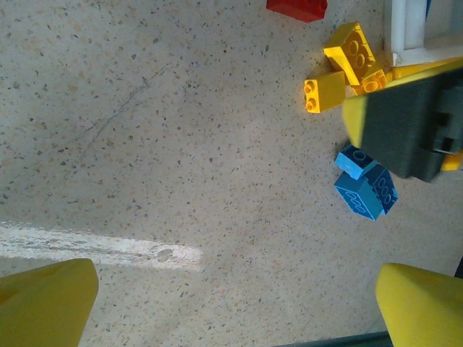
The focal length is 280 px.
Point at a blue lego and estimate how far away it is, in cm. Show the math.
Location: (352, 160)
Edges: (341, 151), (366, 171)
Size in pixels = √((366 - 341)² + (171 - 151)²) = 32 px
Physical size ≈ 3.4 cm
Depth = focal length × physical size / size in pixels = 280 × 3.4 / 32 = 29.8 cm
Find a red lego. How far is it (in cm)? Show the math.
Location: (307, 11)
Edges: (274, 11), (325, 11)
Size in pixels = 325 - 274 = 51 px
Physical size ≈ 4.2 cm
Depth = focal length × physical size / size in pixels = 280 × 4.2 / 51 = 23.1 cm
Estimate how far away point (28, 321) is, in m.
0.07
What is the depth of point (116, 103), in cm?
18.6
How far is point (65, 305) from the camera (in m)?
0.08
